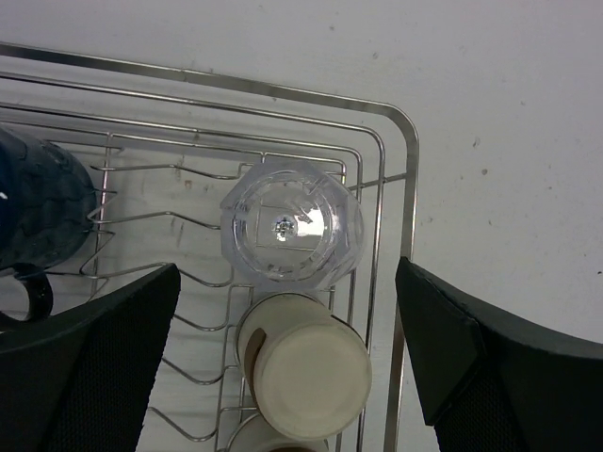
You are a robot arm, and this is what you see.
To place a caption next to the dark blue mug at (47, 188) inside the gap between the dark blue mug at (47, 188) and the gripper, should it sit to the right or left of the dark blue mug at (47, 188)? right
Pushing the dish rack at (176, 137) leftward: does that bring it nearer the image centre? no
